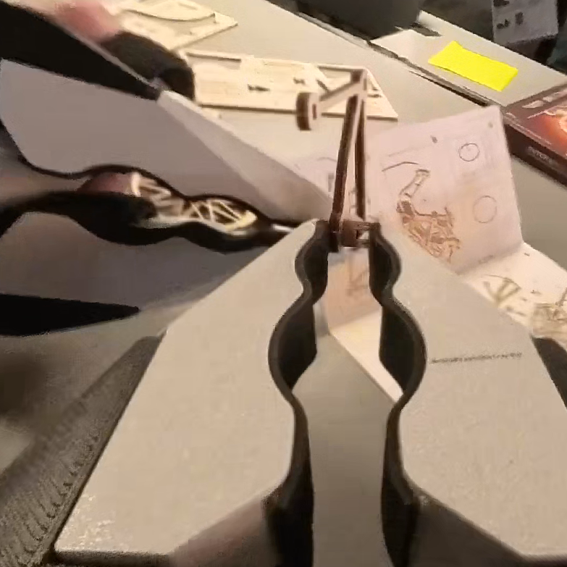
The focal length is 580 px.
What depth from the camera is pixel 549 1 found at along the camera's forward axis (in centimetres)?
208.7

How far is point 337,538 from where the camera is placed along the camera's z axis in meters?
0.211

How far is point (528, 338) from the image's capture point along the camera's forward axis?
0.092 meters

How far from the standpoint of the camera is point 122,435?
0.082m

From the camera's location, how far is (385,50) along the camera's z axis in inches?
22.62

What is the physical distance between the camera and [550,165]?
430mm

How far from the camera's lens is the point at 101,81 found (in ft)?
0.506

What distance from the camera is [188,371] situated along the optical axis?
92mm

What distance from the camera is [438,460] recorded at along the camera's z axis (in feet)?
0.239
